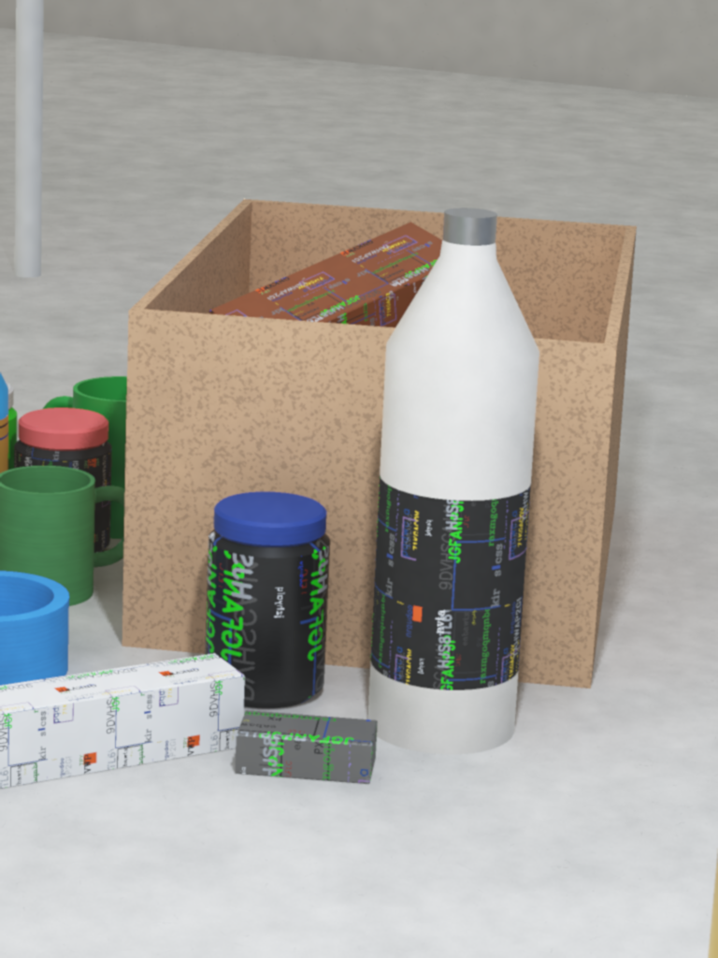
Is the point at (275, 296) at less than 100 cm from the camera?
No
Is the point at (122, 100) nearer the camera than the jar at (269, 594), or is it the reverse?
When the point at (122, 100) and the jar at (269, 594) are compared by distance to the camera, the closer is the jar at (269, 594).
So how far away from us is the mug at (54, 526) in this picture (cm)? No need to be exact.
The estimated depth of the mug at (54, 526) from the camera is 167 cm.
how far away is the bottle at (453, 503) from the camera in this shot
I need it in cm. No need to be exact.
The camera sees the bottle at (453, 503) at a depth of 143 cm.
